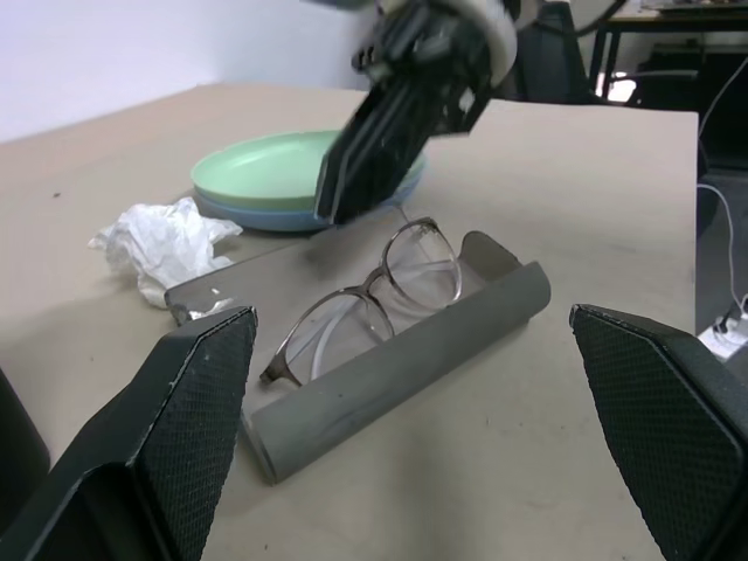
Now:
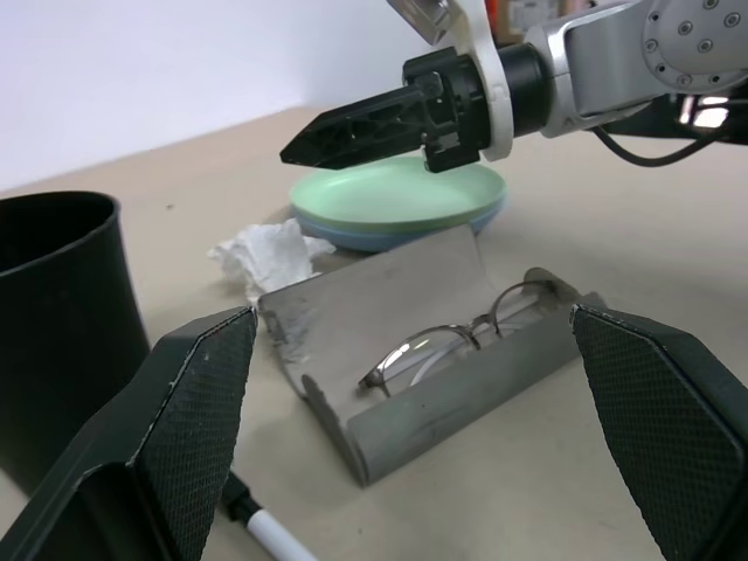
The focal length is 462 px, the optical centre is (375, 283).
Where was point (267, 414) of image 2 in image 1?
hidden
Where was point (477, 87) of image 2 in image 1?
moved
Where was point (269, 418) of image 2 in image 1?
hidden
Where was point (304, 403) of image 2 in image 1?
hidden
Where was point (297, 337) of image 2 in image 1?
hidden
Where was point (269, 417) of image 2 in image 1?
hidden
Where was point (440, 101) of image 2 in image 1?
moved
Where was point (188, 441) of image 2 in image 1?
on the gripper
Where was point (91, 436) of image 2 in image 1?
on the gripper
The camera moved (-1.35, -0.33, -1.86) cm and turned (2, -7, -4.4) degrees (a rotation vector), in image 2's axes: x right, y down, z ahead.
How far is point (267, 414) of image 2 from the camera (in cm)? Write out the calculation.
Match in image 1: hidden, so can't triangulate
Depth by eye ≈ 22.5 cm
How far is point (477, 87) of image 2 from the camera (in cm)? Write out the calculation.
Match in image 1: it moved, so can't triangulate
Depth by eye ≈ 23.4 cm
